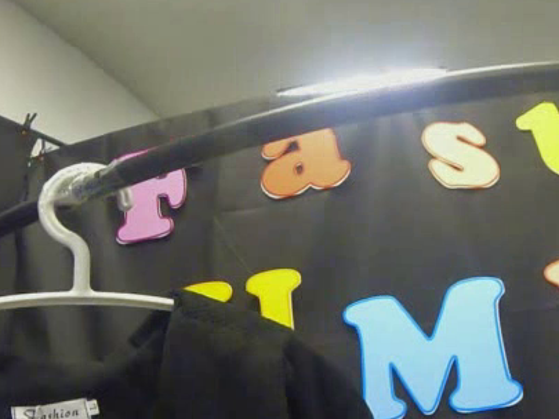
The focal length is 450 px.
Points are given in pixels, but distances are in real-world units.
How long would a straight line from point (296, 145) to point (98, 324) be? 72.0 cm
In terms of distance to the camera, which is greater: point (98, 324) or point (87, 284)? Point (98, 324)
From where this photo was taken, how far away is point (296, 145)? 116.8 cm
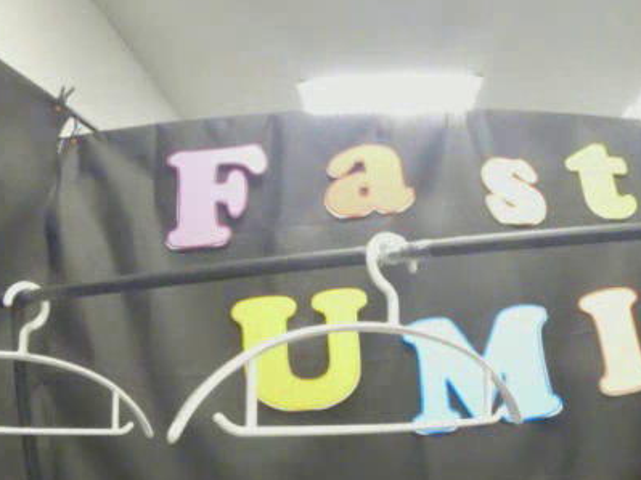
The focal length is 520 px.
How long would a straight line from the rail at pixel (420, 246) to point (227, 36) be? 264.8 cm
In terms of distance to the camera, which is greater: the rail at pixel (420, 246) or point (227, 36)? Point (227, 36)
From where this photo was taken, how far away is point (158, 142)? 152.0 cm
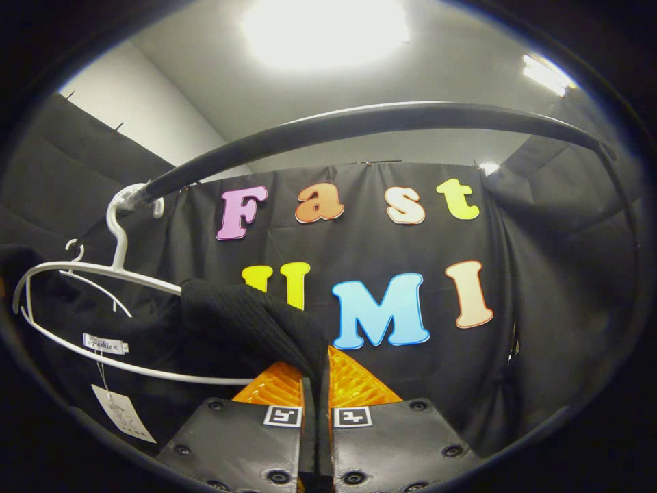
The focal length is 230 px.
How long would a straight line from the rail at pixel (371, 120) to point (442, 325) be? 82.8 cm
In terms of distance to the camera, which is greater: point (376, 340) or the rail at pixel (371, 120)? Point (376, 340)
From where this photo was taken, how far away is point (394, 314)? 74.3 cm
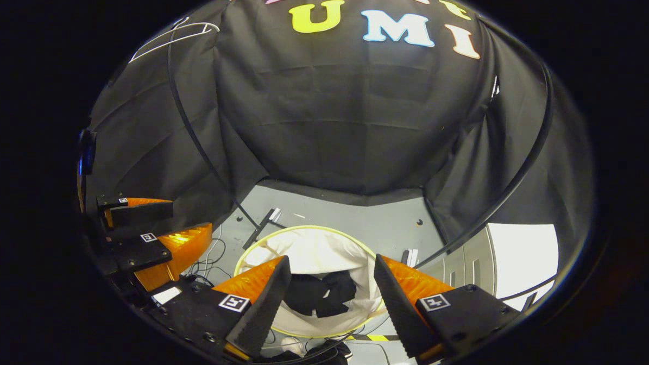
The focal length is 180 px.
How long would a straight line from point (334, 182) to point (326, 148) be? 32.1 cm
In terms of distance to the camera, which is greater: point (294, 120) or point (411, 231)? Point (411, 231)
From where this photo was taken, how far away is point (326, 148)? 98.8 cm
